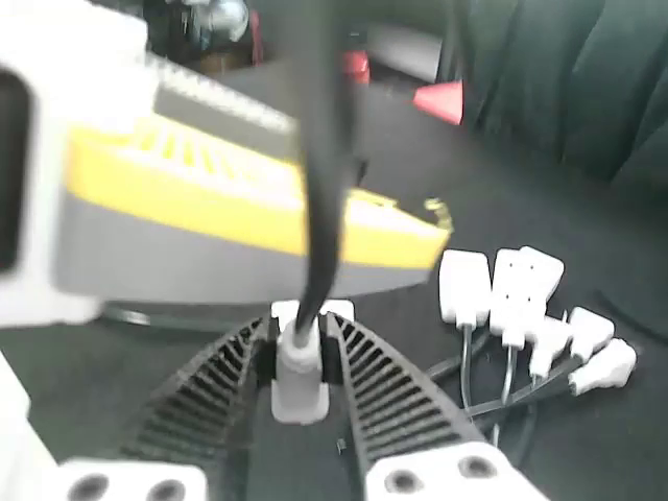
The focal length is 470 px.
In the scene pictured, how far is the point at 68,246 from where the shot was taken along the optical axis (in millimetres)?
70

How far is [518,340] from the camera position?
0.894 ft

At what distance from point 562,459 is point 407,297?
119 mm

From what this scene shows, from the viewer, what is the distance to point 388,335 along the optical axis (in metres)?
0.282

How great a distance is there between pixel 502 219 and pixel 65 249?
13.53 inches

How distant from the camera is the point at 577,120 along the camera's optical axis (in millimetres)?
457

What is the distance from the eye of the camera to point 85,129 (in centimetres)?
6.4

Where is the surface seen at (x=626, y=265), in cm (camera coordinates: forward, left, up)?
(32.9, -20.6, -1.5)

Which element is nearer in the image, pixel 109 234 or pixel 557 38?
pixel 109 234

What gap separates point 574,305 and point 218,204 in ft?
0.959

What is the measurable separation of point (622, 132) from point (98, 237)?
0.481 meters

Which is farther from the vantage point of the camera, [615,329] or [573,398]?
[615,329]

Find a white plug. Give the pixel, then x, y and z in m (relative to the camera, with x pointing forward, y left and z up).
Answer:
(301, 390), at (0.125, 0.007, -0.039)

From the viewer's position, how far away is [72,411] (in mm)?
243

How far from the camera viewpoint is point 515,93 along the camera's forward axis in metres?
0.486

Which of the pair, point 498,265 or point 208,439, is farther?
point 498,265

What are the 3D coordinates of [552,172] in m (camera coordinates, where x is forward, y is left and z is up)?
(0.418, -0.197, 0.062)

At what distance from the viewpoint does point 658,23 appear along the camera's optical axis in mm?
375
